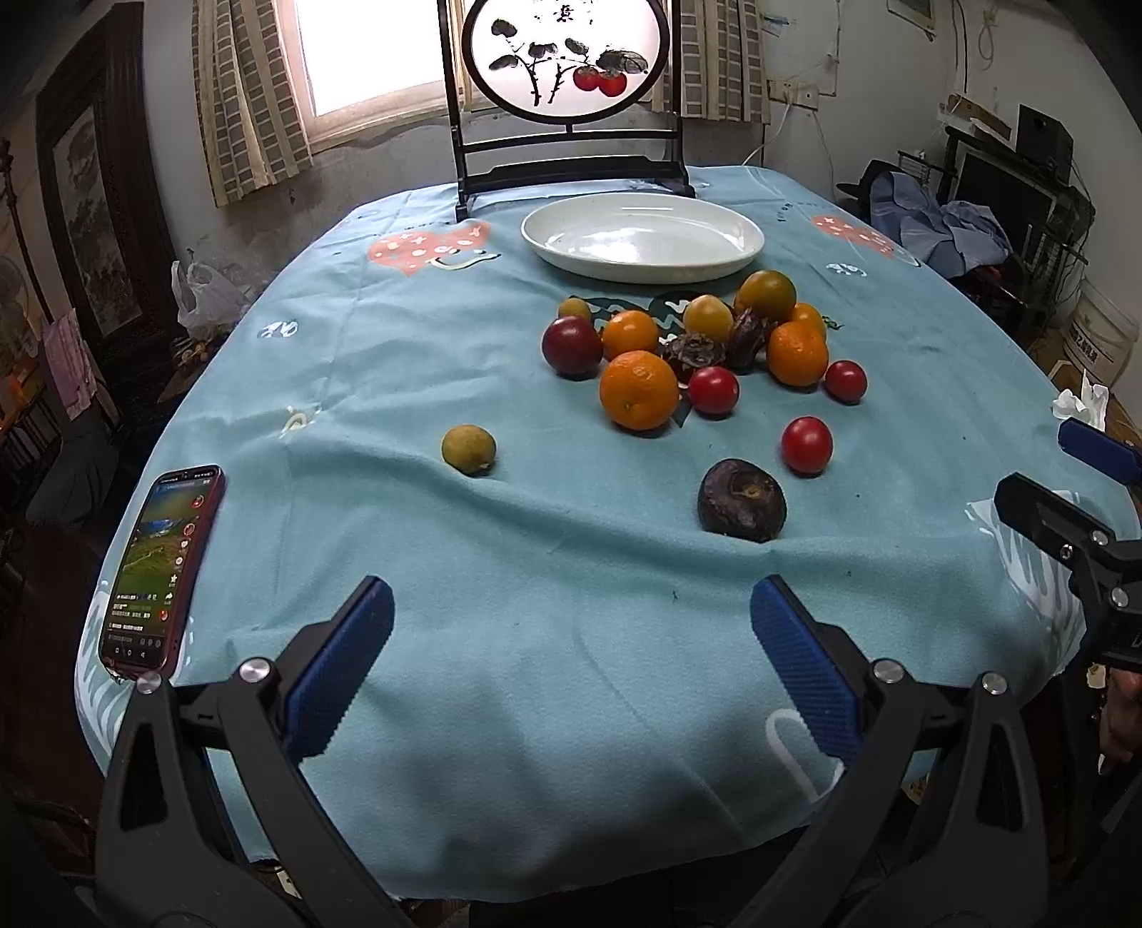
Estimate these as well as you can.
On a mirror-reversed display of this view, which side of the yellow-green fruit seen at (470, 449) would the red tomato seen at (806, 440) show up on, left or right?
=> Left.
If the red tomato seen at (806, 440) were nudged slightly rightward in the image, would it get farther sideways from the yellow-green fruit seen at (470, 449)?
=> Yes.
